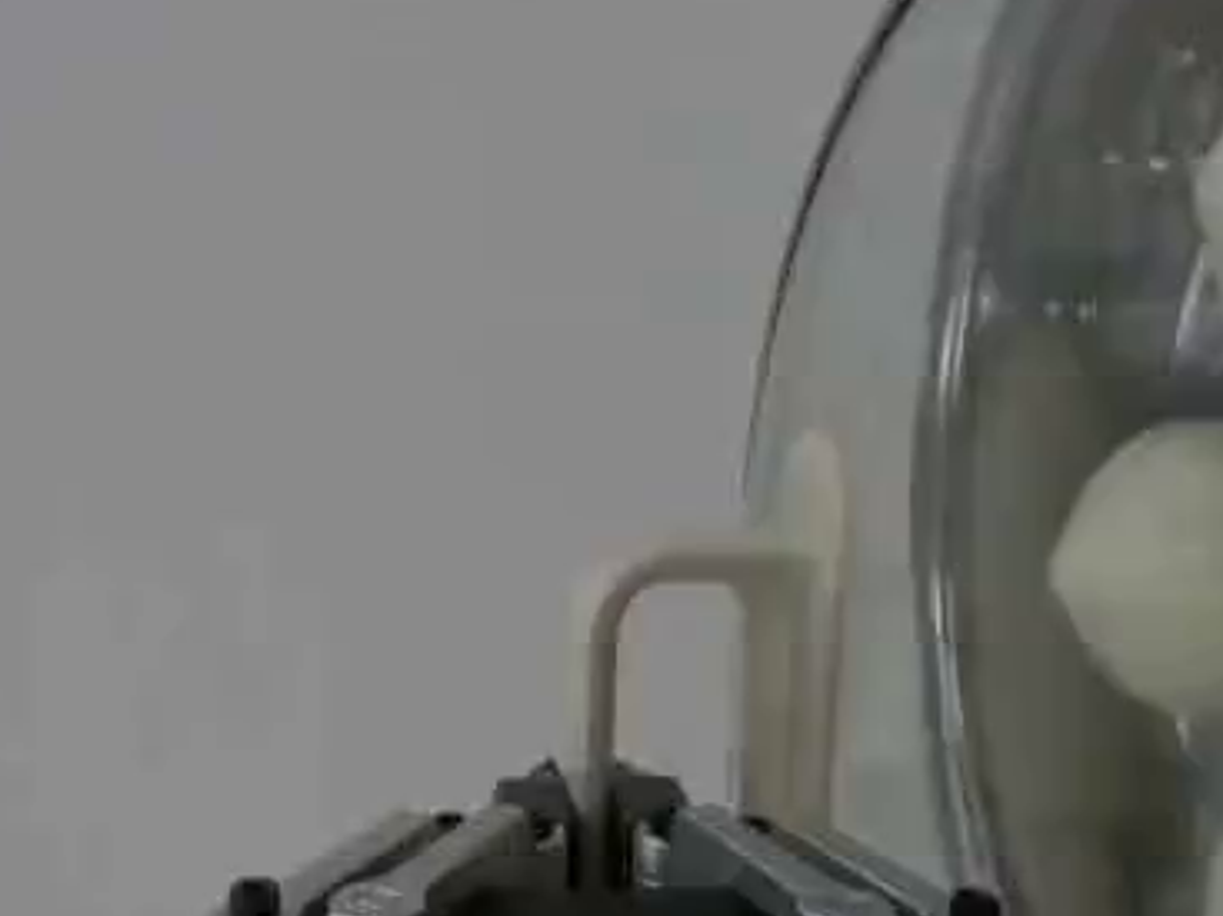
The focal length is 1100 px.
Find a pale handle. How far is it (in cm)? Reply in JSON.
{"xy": [688, 647], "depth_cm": 53.3}
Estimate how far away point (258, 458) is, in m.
0.522
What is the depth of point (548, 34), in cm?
50.1
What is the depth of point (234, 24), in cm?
50.1
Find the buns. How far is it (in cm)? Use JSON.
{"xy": [1191, 567], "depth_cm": 25.6}
